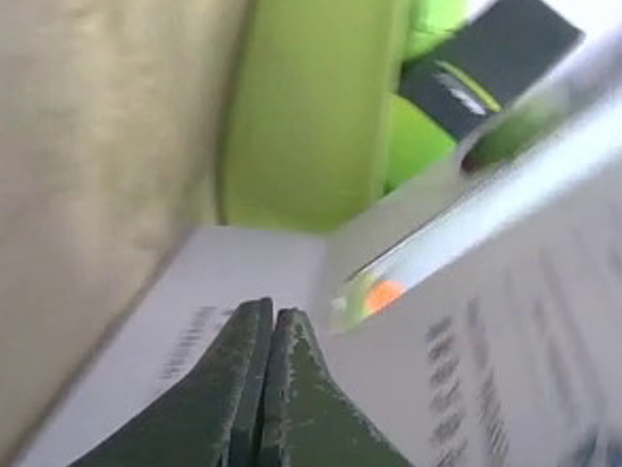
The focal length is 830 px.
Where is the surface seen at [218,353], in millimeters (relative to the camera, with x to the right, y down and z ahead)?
(-13, 17, 118)

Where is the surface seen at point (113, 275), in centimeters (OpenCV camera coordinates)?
(-6.5, 1.4, 27.2)

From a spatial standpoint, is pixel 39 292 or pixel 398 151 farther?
pixel 398 151

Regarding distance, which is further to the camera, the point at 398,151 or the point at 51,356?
the point at 398,151

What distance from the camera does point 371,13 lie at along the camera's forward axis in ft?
1.269

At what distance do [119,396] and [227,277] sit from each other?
0.082m

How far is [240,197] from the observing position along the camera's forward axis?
1.316ft

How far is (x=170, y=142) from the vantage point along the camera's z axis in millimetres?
314

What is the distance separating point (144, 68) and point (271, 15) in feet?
0.490

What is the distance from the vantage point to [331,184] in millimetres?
374

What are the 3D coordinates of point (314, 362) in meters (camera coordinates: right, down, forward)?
(0.000, 0.018, 0.115)

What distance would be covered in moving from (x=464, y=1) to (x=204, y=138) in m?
0.178

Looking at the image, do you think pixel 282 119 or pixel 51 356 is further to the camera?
pixel 282 119

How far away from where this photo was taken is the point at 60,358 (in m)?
0.239

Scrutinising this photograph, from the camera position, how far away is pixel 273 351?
4.72 inches

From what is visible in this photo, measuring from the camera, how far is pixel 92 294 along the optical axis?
25.7 centimetres

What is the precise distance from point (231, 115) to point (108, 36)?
0.162 m

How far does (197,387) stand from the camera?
0.104 meters

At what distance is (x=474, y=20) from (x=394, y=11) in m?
0.084

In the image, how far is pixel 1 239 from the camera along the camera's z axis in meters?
0.192

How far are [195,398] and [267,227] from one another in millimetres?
301
